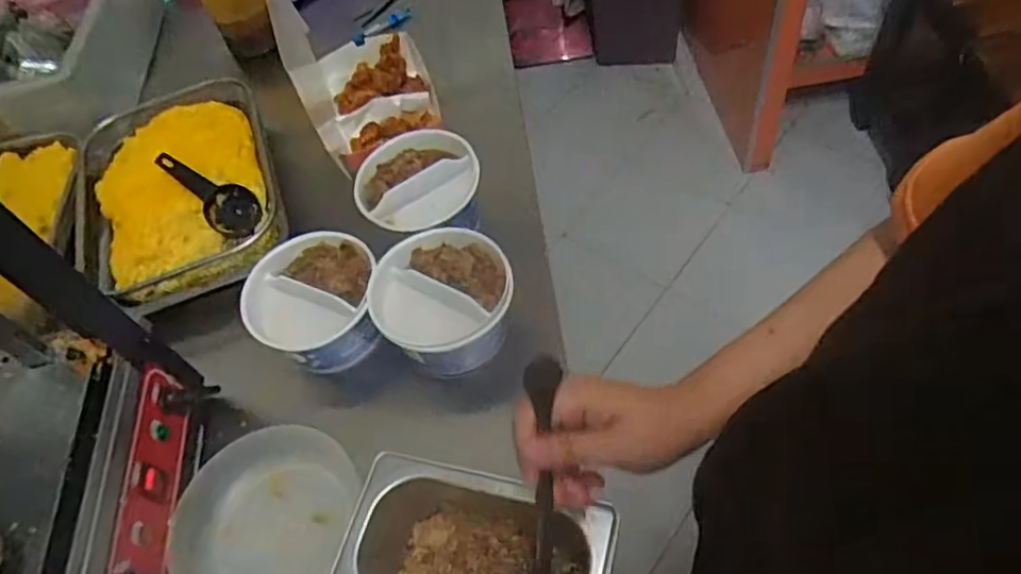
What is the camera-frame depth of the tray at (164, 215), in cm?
76.8
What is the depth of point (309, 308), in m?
0.615
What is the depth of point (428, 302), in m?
0.594
